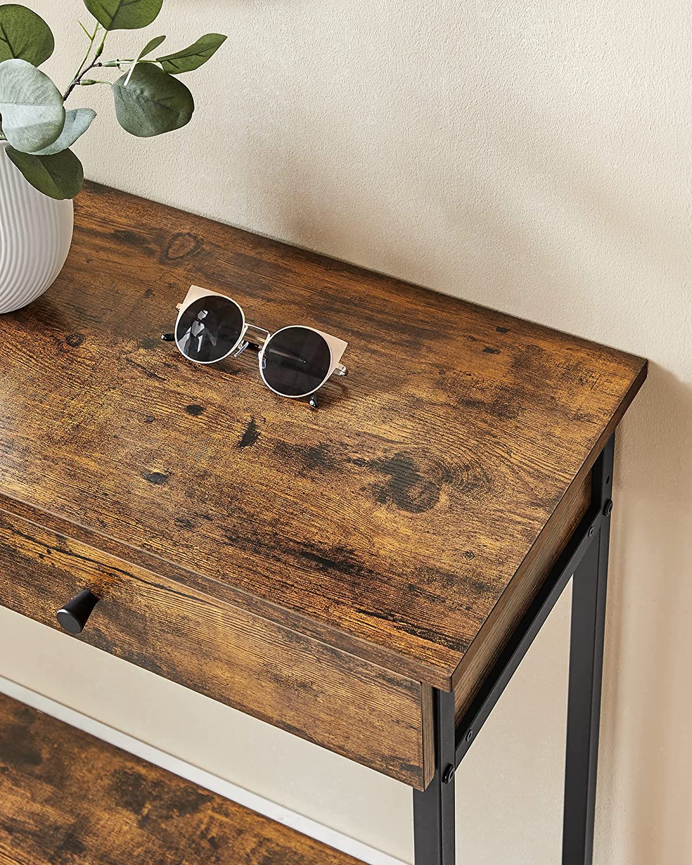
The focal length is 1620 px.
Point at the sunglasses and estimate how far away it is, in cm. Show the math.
Position in the image: (277, 349)
Edges: (178, 316), (346, 373)
Size in pixels = √((346 - 178)² + (373 - 316)²) = 177 px
Actual size ≈ 13.7 cm
Depth = focal length × actual size / size in pixels = 1620 × 13.7 / 177 = 125.4 cm
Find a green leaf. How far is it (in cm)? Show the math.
Position in the image: (151, 102)
Edges: (113, 94), (194, 110)
Size in pixels = √((194 - 113)² + (110 - 94)²) = 83 px
Actual size ≈ 6.0 cm
Depth = focal length × actual size / size in pixels = 1620 × 6.0 / 83 = 117.1 cm
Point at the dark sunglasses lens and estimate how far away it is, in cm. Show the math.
Position in the image: (296, 361)
Edges: (273, 389), (318, 334)
Size in pixels = √((318 - 273)² + (389 - 334)²) = 71 px
Actual size ≈ 5.5 cm
Depth = focal length × actual size / size in pixels = 1620 × 5.5 / 71 = 125.5 cm
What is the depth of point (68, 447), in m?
1.181
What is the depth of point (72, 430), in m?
1.196
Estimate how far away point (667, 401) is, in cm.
128.6
